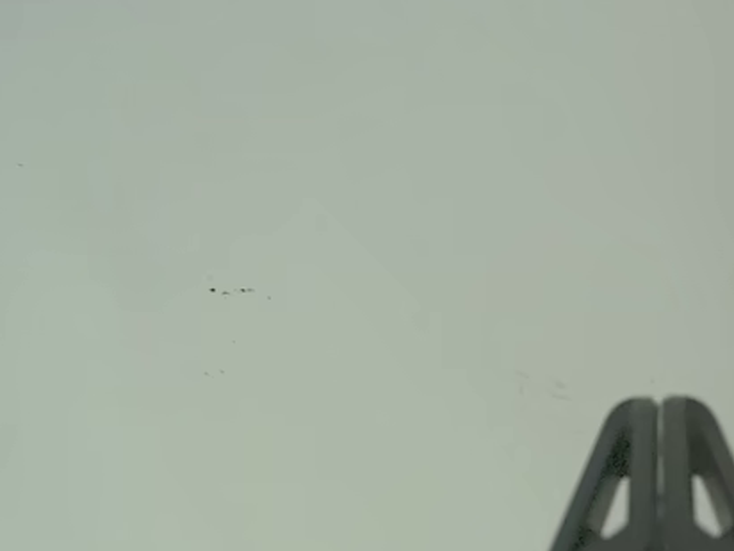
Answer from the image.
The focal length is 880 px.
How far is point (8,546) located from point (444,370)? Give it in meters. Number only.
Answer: 0.449
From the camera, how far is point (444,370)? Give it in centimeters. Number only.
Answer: 66.5
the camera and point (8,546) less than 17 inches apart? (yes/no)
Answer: No.
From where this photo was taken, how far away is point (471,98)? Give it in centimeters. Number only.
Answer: 59.0
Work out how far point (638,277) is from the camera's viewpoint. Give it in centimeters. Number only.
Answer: 60.7
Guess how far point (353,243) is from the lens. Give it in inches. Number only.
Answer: 25.6
